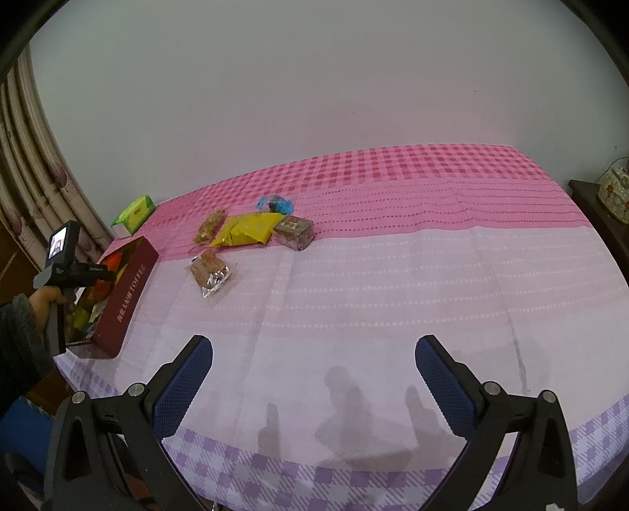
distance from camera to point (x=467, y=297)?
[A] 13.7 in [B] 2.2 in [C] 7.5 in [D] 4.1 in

C

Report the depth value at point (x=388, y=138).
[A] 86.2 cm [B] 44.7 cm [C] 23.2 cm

B

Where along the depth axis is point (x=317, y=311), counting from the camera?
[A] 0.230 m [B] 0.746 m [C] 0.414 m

A

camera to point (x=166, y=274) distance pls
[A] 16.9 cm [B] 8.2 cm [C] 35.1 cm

C

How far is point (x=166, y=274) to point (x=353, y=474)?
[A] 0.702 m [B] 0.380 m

B

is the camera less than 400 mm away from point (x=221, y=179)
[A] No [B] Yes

A

